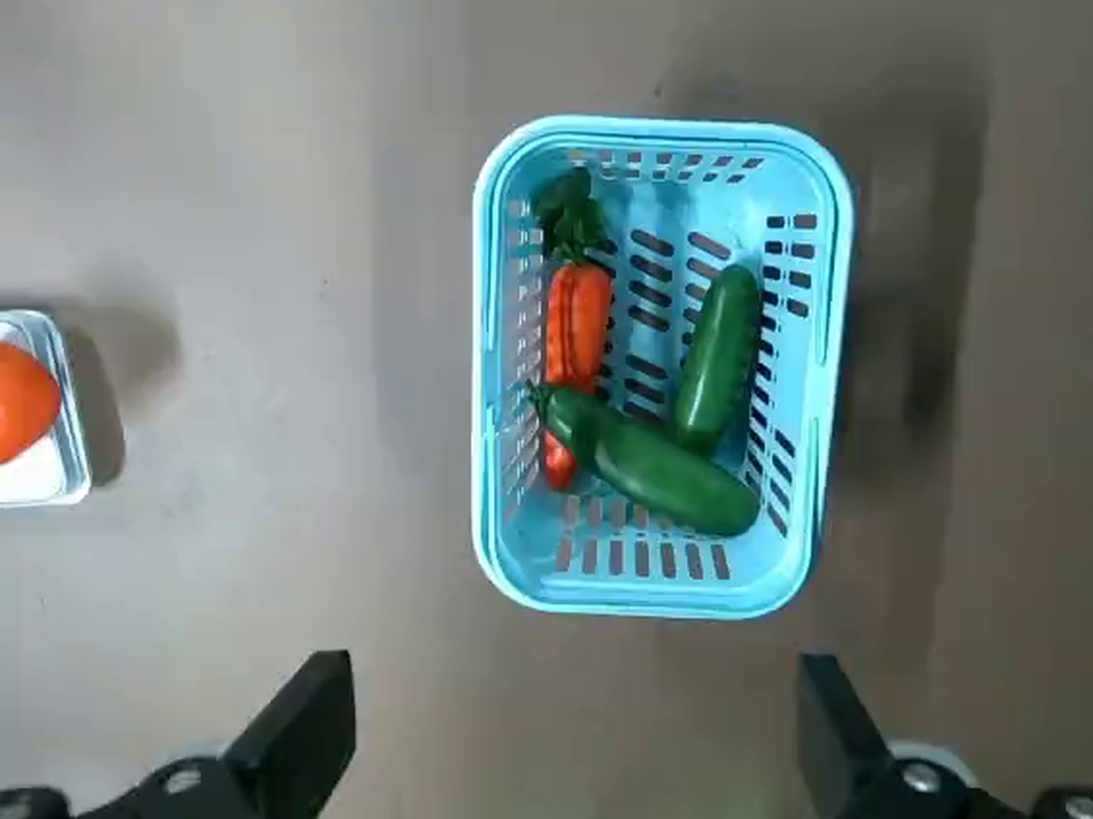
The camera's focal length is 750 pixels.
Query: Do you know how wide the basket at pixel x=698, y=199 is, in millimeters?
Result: 198 millimeters.
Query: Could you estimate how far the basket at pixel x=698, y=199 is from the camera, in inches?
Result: 21.0 inches.
